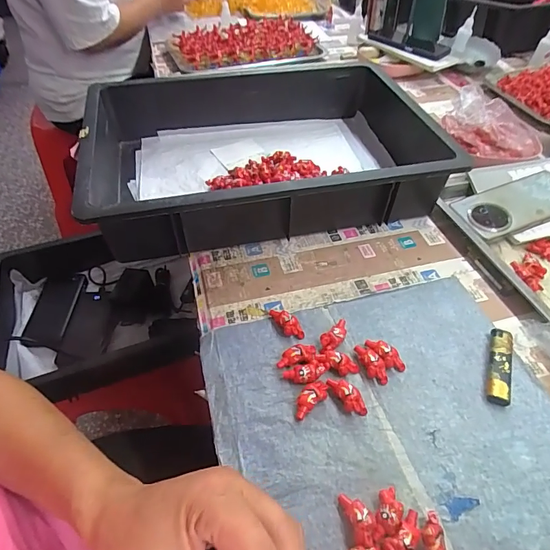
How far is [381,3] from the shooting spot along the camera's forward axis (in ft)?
2.809

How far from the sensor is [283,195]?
430 millimetres

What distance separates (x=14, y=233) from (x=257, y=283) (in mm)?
1534

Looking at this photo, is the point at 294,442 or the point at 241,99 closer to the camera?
the point at 294,442

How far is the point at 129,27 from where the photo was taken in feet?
3.841

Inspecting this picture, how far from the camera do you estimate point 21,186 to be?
1811 mm

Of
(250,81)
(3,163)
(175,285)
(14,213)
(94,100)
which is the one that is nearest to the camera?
(94,100)

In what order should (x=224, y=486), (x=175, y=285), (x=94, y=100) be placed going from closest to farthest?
(x=224, y=486) < (x=94, y=100) < (x=175, y=285)

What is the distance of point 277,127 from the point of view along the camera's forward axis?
0.672 meters

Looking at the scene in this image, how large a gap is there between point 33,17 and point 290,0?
82.4 centimetres

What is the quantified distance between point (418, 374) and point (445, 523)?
0.123 m

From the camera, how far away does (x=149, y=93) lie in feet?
2.019

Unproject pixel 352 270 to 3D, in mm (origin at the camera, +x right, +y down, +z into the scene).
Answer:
(91, -6, 469)

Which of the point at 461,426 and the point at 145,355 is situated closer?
the point at 461,426

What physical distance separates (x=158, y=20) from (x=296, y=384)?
1.431 meters

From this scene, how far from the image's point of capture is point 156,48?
1040mm

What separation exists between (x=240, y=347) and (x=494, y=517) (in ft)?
0.805

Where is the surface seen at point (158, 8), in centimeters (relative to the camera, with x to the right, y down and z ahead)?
(-38.2, -87.4, 131.2)

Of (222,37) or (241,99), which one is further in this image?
(222,37)

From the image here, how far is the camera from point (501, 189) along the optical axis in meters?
0.540

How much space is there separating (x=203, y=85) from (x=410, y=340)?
0.496 m

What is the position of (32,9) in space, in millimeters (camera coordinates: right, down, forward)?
(-633, -692, 1044)

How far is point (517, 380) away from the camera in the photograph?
14.64 inches
